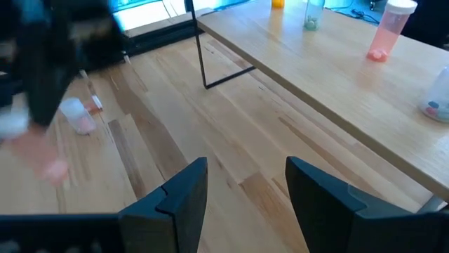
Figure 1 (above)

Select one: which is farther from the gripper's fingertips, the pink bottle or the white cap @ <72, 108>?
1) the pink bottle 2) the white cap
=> 2
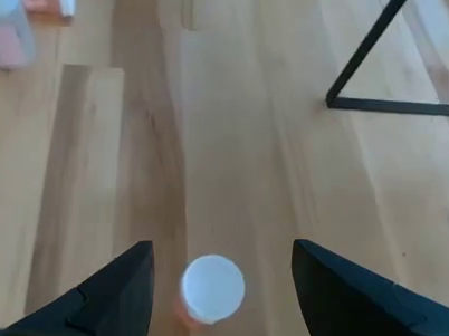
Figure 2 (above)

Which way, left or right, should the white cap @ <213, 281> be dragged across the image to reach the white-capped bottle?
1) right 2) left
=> 2
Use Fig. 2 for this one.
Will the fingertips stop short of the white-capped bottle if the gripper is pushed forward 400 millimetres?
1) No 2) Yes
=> 1
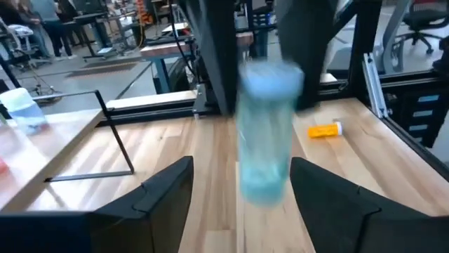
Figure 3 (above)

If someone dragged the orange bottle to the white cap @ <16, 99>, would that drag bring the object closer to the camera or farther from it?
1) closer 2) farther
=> 1
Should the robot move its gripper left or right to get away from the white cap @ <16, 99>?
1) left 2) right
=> 2
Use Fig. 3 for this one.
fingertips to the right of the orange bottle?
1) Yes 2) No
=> 2
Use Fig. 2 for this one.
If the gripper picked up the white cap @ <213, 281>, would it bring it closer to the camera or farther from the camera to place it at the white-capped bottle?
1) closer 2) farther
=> 2
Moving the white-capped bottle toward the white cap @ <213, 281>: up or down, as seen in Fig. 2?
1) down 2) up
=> 1
